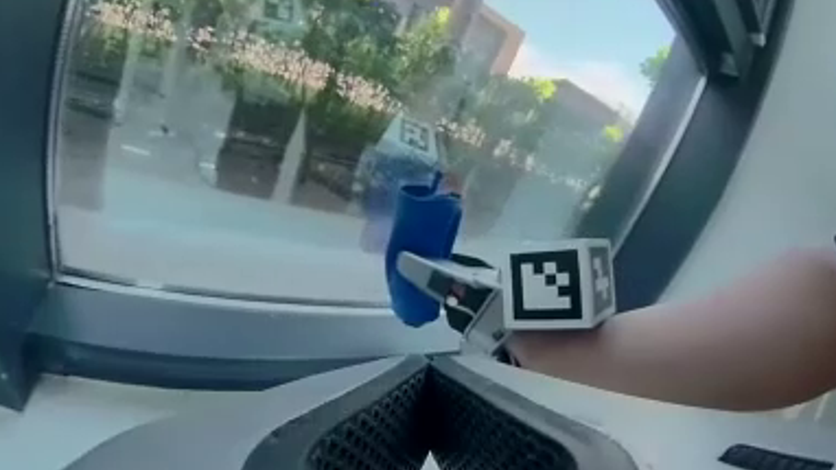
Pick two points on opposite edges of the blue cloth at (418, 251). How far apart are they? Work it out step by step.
Actual span ≈ 6.2 cm
Edge pixels: (388, 246), (446, 257)
Apparent span = √((446 - 388)² + (257 - 246)²) = 59 px
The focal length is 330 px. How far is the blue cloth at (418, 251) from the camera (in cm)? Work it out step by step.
Distance = focal length · actual span / apparent span = 330 · 6.2 / 59 = 34.7 cm
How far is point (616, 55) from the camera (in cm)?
45.8
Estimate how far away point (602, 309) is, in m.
0.226
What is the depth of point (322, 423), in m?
0.065
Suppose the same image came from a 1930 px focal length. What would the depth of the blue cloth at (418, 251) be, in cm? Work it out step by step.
Distance = focal length · actual span / apparent span = 1930 · 6.2 / 59 = 202.8 cm
